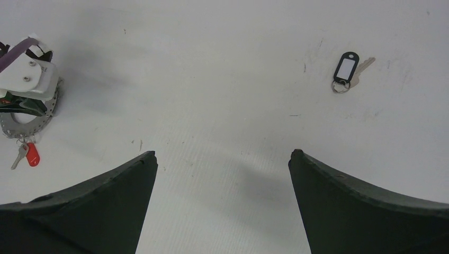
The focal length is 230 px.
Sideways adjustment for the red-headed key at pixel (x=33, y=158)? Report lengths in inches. left: 13.4 inches
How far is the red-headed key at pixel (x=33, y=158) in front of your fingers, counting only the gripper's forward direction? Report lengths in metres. around 0.135 metres
